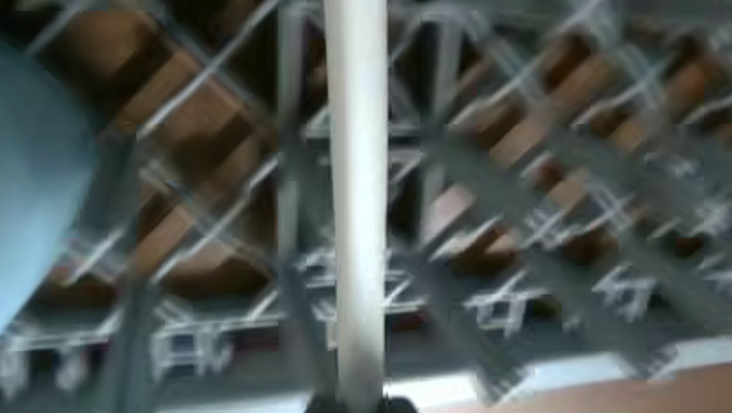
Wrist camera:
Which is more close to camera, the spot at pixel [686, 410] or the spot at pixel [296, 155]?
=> It's the spot at pixel [296, 155].
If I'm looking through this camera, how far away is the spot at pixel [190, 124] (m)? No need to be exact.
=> Roughly 0.20 meters.
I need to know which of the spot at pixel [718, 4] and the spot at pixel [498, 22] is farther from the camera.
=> The spot at pixel [498, 22] is farther.
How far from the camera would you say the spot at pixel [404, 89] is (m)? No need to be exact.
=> Roughly 0.21 meters from the viewpoint.
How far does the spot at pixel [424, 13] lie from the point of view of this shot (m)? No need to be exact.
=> Estimated at 0.20 meters.
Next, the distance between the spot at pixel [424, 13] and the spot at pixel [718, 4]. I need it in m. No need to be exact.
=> roughly 0.09 meters
